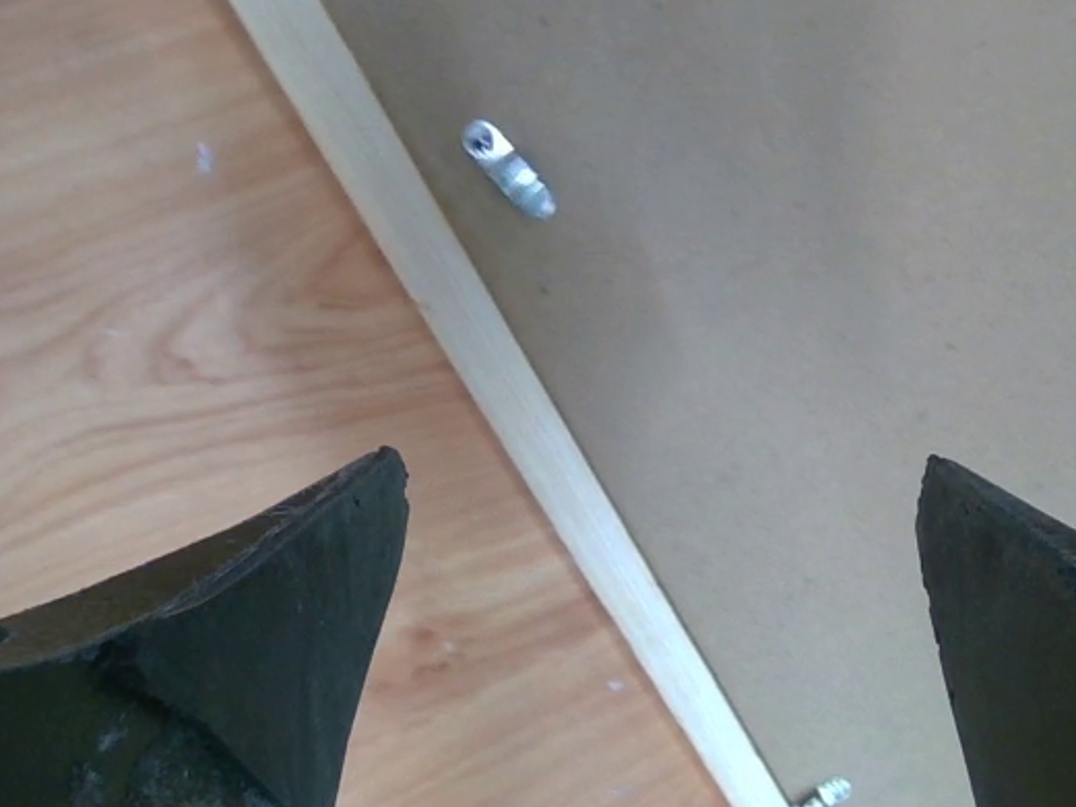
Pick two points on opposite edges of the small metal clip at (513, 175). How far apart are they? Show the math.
Physical span ≈ 2.7 cm
Opposite edges: (467, 124), (550, 217)
Span in the image = √((550 - 467)² + (217 - 124)²) = 125 px
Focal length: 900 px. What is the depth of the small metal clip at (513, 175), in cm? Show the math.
Distance from the camera = focal length · physical span / span in the image = 900 · 2.7 / 125 = 19.4 cm
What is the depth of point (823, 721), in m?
0.285
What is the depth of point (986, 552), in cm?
11.8
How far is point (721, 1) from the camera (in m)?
0.201
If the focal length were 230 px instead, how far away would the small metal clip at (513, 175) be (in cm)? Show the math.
Distance from the camera = focal length · physical span / span in the image = 230 · 2.7 / 125 = 5.0 cm
